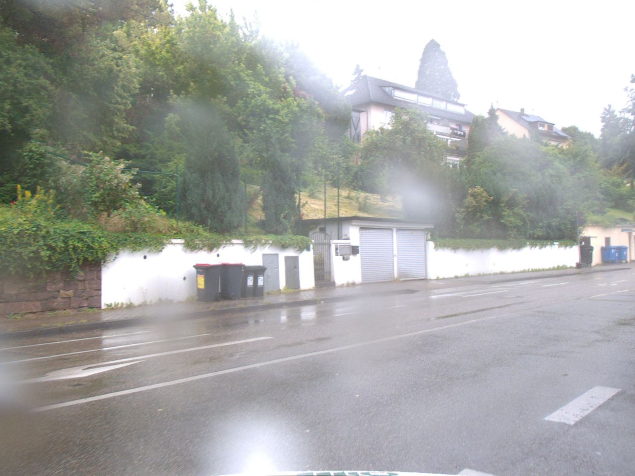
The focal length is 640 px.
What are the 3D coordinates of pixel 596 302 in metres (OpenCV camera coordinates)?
(6.45, 1.41, 14.87)

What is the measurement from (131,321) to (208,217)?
230 inches

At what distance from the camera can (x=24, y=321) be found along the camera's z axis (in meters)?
14.1

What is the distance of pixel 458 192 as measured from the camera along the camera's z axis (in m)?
31.3

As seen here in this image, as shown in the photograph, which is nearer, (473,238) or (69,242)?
(69,242)

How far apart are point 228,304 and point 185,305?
1.88 meters

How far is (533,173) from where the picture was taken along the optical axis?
43739 mm

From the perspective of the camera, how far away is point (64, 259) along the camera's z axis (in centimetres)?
1505

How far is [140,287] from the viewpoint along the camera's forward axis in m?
17.0

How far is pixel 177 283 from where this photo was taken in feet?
59.0

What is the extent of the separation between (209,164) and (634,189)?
71553 millimetres

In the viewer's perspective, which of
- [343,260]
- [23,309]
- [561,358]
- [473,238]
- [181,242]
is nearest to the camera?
[561,358]

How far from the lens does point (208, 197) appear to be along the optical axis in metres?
19.5

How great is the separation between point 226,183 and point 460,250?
48.9 ft

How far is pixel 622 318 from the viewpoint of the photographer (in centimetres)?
1202

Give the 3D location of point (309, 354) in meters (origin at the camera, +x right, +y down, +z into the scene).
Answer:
(-0.10, 1.45, 8.37)

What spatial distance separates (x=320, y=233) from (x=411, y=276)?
487 cm

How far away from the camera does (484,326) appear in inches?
436

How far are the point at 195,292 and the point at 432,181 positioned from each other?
50.2 ft

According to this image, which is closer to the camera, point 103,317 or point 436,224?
point 103,317

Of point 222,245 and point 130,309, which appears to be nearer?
point 130,309

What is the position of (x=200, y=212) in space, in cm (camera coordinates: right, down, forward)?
(-355, -73, 1934)

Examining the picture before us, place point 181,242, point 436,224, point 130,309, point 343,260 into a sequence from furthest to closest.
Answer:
point 436,224 → point 343,260 → point 181,242 → point 130,309
